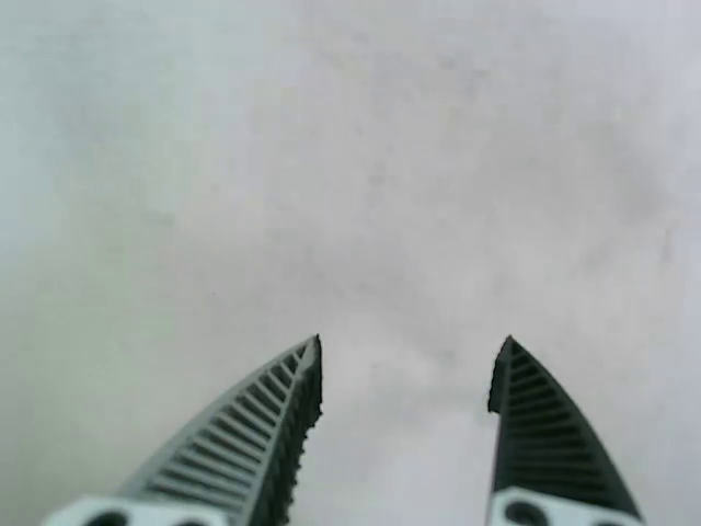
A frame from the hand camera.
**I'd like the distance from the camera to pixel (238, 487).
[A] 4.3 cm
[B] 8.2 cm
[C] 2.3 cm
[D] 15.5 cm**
B

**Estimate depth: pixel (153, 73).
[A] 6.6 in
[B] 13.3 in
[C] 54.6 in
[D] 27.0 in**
A

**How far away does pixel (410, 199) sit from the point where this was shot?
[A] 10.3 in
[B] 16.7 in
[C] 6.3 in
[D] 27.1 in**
C

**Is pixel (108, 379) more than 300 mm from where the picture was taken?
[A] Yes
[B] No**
B

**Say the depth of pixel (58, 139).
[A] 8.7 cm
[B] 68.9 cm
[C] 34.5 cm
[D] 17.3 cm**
D

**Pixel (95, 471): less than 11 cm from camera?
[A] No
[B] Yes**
A

